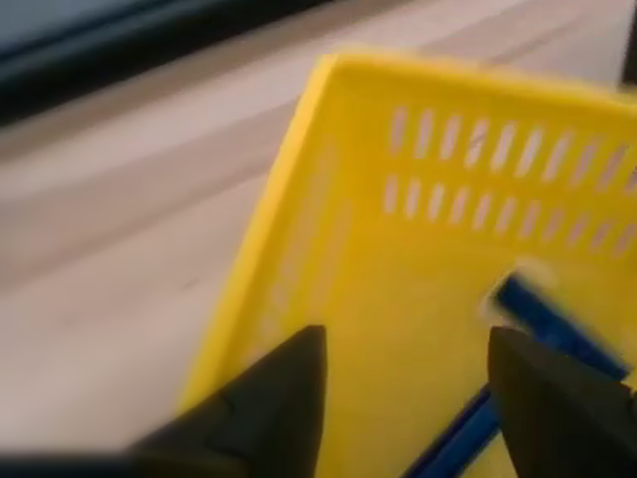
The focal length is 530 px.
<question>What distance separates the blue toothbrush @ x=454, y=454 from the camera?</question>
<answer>13.1 centimeters</answer>
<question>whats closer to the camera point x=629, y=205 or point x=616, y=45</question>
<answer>point x=629, y=205</answer>
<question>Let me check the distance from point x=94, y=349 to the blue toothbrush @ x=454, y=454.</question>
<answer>10.7 centimeters</answer>
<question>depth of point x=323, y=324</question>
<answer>15.4 centimeters</answer>
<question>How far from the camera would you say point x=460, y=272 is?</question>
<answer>16.1 centimeters</answer>
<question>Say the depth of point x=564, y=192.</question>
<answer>14.0 centimeters</answer>
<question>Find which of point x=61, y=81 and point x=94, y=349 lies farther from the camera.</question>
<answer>point x=61, y=81</answer>
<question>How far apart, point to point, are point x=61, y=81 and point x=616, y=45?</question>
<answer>22.0 centimeters</answer>
